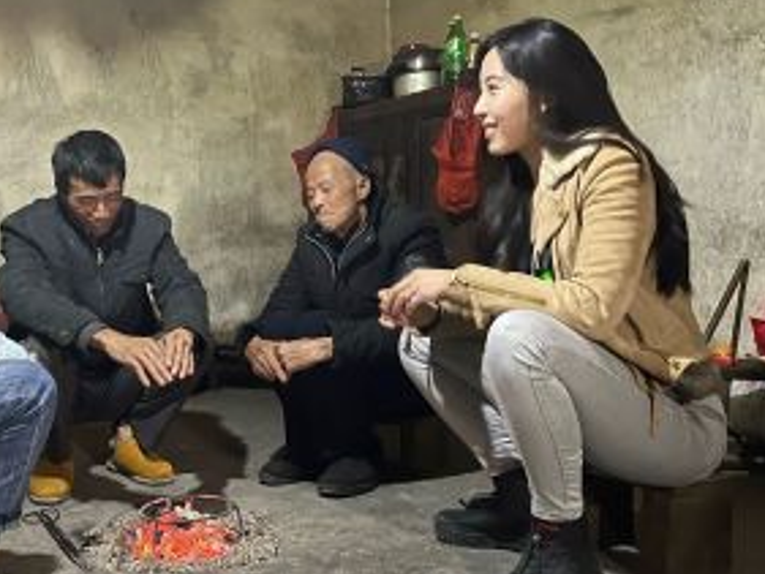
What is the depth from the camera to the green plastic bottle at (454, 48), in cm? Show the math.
Edges: (459, 14), (450, 83)
Real span across the line of sight ≈ 34.9 cm
Apparent span = √((459 − 450)² + (83 − 14)²) = 70 px
Focal length ≈ 990 px
Depth = focal length × real span ÷ apparent span = 990 × 34.9 ÷ 70 = 493.6 cm
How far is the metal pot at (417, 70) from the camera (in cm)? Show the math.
Edges: (386, 70), (441, 70)
Real span across the line of sight ≈ 28.9 cm
Apparent span = 441 − 386 = 55 px
Depth = focal length × real span ÷ apparent span = 990 × 28.9 ÷ 55 = 520.2 cm
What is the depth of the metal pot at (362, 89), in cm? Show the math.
Edges: (341, 87), (389, 87)
Real span across the line of sight ≈ 27.6 cm
Apparent span = 389 − 341 = 48 px
Depth = focal length × real span ÷ apparent span = 990 × 27.6 ÷ 48 = 569.2 cm
